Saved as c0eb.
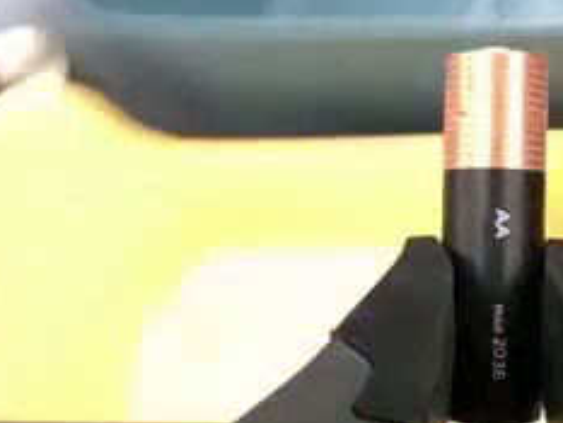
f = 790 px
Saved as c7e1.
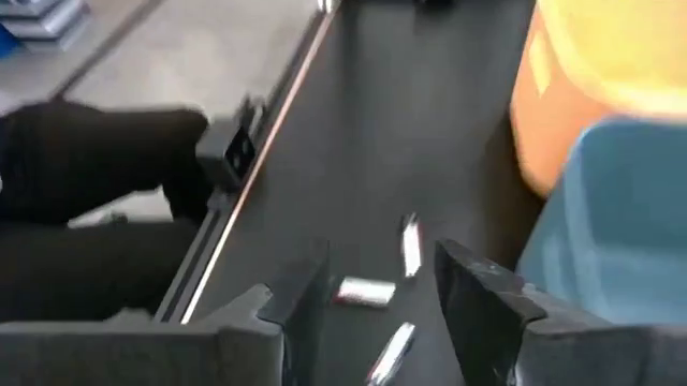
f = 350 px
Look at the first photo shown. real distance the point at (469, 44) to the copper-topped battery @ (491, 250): 147 mm
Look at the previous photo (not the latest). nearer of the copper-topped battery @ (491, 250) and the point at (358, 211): the copper-topped battery @ (491, 250)
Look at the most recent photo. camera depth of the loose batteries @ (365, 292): 260 mm
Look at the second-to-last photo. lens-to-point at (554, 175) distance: 246 mm
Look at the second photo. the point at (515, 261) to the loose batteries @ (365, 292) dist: 119 mm
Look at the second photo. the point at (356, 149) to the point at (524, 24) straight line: 295 mm
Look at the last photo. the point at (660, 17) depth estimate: 315 mm
